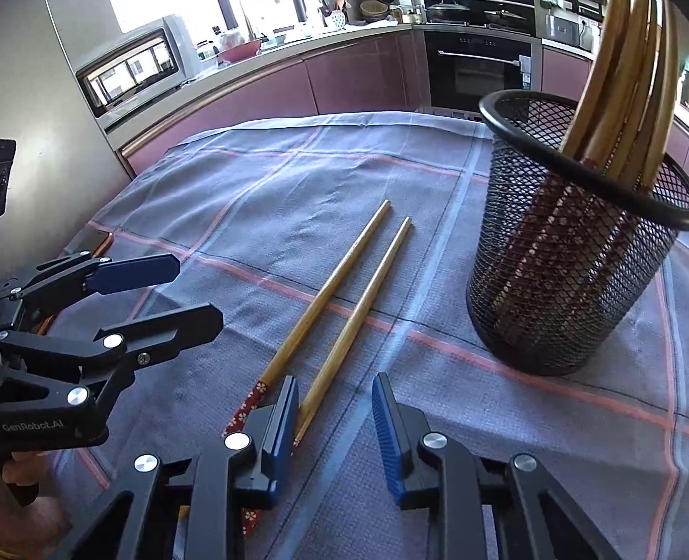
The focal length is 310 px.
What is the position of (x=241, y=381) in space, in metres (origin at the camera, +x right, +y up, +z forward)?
(-0.049, -0.047, 0.132)

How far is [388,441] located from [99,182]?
0.560m

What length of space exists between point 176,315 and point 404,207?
15.1 centimetres

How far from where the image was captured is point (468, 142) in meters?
0.240

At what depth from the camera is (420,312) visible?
142 millimetres

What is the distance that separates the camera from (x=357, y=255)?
171 millimetres

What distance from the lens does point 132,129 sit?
1.526 ft

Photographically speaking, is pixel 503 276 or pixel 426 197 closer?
pixel 503 276

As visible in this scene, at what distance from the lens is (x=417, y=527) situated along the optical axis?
0.080 metres

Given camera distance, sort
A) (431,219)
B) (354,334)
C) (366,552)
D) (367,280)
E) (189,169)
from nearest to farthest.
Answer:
(366,552) → (354,334) → (367,280) → (431,219) → (189,169)

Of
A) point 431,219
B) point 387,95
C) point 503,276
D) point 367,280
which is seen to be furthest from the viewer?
point 387,95

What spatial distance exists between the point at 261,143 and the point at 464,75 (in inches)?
84.42

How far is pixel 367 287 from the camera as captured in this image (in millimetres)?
153

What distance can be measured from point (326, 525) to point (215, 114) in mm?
821

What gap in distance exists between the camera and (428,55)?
1.692 meters

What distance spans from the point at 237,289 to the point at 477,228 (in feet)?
0.486

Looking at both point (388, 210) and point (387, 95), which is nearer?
point (388, 210)

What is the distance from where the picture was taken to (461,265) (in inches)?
6.14

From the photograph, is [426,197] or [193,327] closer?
[193,327]

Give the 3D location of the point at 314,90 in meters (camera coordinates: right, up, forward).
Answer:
(-0.102, 0.698, 0.960)

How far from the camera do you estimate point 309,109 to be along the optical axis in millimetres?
968

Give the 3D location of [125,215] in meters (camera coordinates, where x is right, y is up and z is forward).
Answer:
(-0.254, 0.083, 0.286)

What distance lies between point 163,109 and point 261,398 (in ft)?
2.251
